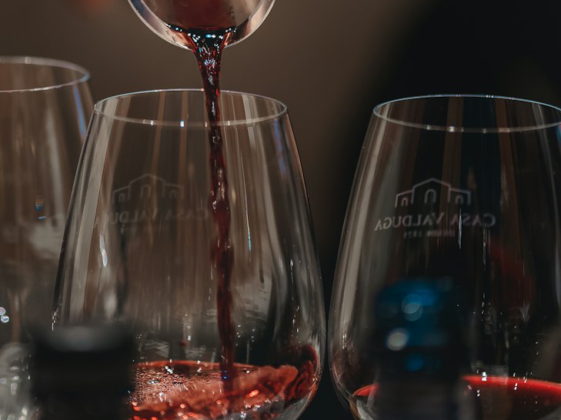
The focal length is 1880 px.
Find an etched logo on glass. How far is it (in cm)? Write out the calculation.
Position in the image: (435, 211)
Edges: (376, 219), (492, 214)
Span in pixels = sqrt((492 - 376)^2 + (219 - 214)^2) = 116 px
Actual span ≈ 4.2 cm
Depth = focal length * actual span / span in pixels = 1880 * 4.2 / 116 = 68.1 cm
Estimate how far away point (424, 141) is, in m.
0.686
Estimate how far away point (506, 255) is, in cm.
68.1
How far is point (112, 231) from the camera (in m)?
0.676
